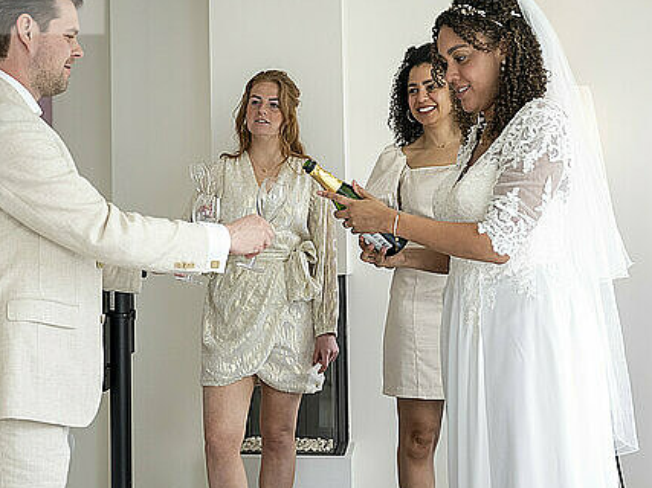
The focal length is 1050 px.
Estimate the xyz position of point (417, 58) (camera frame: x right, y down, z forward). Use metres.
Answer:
(0.33, -0.68, 3.83)

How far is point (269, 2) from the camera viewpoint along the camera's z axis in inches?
174

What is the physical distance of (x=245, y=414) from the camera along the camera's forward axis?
3.86m

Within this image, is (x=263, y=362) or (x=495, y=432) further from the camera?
(x=263, y=362)

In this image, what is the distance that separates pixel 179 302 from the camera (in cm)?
474

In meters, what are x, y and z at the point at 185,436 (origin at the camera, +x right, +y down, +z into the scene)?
(-0.63, 0.86, 4.71)

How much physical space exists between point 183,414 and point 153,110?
1.37m

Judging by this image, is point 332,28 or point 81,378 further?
point 332,28

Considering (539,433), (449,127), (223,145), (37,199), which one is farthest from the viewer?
(223,145)

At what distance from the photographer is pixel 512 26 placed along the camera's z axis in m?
2.71

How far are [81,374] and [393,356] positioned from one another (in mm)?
1590

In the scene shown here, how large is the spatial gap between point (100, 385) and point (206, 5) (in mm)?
2728

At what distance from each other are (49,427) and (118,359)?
1.78ft

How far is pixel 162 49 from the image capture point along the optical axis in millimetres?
4749

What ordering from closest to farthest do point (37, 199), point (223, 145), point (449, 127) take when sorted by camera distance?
point (37, 199) < point (449, 127) < point (223, 145)

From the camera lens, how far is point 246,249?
246 cm

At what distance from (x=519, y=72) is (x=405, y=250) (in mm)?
736

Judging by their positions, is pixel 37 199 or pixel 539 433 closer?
pixel 37 199

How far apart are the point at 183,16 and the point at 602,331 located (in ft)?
8.84

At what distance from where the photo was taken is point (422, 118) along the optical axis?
3766 millimetres

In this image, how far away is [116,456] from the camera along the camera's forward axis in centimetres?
273

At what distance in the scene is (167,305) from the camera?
474 cm

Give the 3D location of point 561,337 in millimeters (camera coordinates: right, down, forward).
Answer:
(587, 234, 2631)
